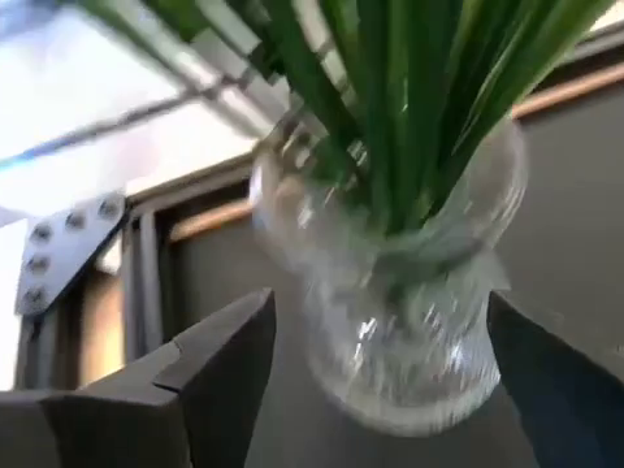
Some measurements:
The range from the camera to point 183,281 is 244 mm.
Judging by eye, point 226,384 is 76 mm from the camera.
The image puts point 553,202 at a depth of 210 mm.
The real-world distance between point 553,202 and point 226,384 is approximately 199 mm.
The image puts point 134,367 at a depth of 69 mm.
